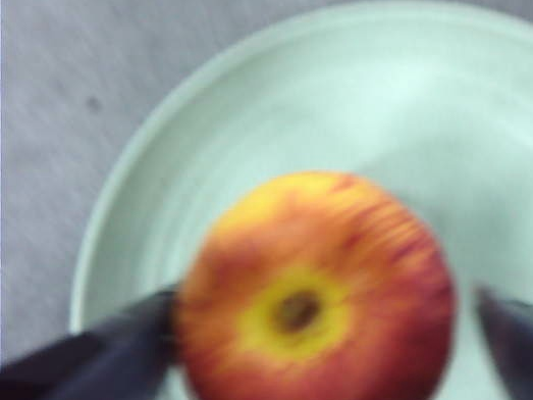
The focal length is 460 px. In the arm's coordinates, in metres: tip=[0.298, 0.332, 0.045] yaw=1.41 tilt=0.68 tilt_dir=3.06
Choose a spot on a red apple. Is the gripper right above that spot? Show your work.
Red apple: at (315, 304)
Spot straight below the gripper: (333, 289)
Offset right in the image ≈ -0.003 m
Offset up in the image ≈ -0.008 m
Image right, in the arm's axes = (cos(yaw), sin(yaw)) = (cos(1.41), sin(1.41)) = (0.160, 0.987)
Image up, in the arm's axes = (-sin(yaw), cos(yaw)) = (-0.987, 0.160)
Move = offset right × image right + offset up × image up = -0.003 × (0.160, 0.987) + (-0.008) × (-0.987, 0.160) = (0.007, -0.004) m
Target = tip + move = (0.298, 0.332) + (0.007, -0.004) = (0.305, 0.328) m
Length of the move = √(0.007² + (-0.004)²) = 0.008 m
Lined up (within 0.02 m)? 0.008 < 0.02, so yes
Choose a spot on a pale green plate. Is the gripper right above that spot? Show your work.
Pale green plate: at (489, 140)
Spot straight below the gripper: (333, 289)
Offset right in the image ≈ 0.055 m
Offset up in the image ≈ 0.056 m
Image right, in the arm's axes = (cos(yaw), sin(yaw)) = (cos(1.41), sin(1.41)) = (0.160, 0.987)
Image up, in the arm's axes = (-sin(yaw), cos(yaw)) = (-0.987, 0.160)
Move = offset right × image right + offset up × image up = 0.055 × (0.160, 0.987) + 0.056 × (-0.987, 0.160) = (-0.046, 0.063) m
Target = tip + move = (0.298, 0.332) + (-0.046, 0.063) = (0.252, 0.395) m
Length of the move = √((-0.046)² + 0.063²) = 0.078 m
Lined up (within 0.02 m)? 0.078 ≥ 0.02, so no
